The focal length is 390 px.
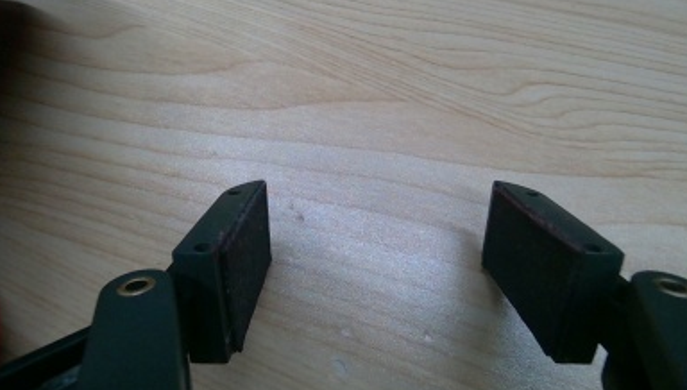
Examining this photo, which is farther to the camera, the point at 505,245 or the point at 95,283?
the point at 95,283

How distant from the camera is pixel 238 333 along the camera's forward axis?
0.073m

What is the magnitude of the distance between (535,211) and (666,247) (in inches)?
2.62

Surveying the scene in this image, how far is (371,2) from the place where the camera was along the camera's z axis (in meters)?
0.164

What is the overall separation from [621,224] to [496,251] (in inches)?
2.09

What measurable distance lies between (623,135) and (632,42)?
0.164 feet

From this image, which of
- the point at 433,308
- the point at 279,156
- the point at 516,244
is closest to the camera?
the point at 516,244

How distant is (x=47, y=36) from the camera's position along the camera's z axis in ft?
0.503

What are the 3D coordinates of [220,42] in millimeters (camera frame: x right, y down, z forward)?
(-48, -60, 152)

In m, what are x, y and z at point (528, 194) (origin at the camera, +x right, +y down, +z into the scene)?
(0.041, 0.000, 0.086)

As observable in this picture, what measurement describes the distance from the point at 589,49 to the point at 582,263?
0.125 metres

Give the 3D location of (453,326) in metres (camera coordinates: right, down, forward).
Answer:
(0.029, 0.034, 0.101)

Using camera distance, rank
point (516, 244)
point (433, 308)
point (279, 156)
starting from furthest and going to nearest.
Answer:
point (279, 156)
point (433, 308)
point (516, 244)

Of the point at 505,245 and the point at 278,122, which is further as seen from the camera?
the point at 278,122

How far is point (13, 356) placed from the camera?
9.5 cm

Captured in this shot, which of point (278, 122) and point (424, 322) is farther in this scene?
point (278, 122)

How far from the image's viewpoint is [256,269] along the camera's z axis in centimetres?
8.5

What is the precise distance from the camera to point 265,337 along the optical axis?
0.100 meters

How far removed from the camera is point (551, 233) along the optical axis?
2.78 inches

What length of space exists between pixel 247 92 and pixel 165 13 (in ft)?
0.192

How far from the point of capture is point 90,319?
0.335ft

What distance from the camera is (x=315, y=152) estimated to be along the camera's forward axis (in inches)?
5.00

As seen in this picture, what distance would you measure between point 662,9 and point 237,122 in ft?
0.597
